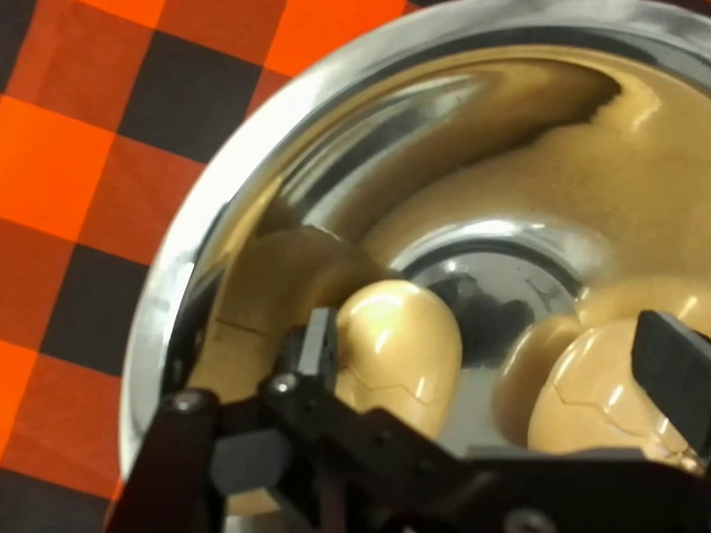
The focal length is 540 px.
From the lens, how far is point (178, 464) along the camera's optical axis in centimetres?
9.3

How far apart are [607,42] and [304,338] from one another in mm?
105

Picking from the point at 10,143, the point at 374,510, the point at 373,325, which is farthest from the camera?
the point at 10,143

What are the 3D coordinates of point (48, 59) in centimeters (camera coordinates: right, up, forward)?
(-10.8, 7.3, 19.8)

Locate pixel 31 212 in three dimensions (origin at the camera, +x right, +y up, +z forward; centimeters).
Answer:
(-11.4, 1.9, 19.8)

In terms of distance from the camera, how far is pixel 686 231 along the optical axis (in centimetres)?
16.8

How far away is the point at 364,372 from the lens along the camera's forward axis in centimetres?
16.1

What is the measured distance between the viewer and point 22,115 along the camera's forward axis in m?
0.20

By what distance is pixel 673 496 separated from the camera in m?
0.09

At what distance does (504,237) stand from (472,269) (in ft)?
0.05

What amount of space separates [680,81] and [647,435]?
99 mm

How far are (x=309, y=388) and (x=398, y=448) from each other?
0.101ft

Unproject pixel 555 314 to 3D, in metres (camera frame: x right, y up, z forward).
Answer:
(0.072, -0.017, 0.194)

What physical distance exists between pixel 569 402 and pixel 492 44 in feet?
0.35

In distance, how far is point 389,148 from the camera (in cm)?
15.6

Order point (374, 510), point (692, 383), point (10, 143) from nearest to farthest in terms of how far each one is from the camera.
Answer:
point (374, 510)
point (692, 383)
point (10, 143)

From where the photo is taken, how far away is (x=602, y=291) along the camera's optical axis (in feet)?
0.62

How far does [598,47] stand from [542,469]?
0.330 feet

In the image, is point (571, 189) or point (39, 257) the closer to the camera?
point (571, 189)

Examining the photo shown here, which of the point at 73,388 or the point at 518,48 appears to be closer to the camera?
the point at 518,48

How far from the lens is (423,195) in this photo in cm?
17.6

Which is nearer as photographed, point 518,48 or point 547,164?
point 518,48

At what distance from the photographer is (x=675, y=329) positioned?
13.8 centimetres
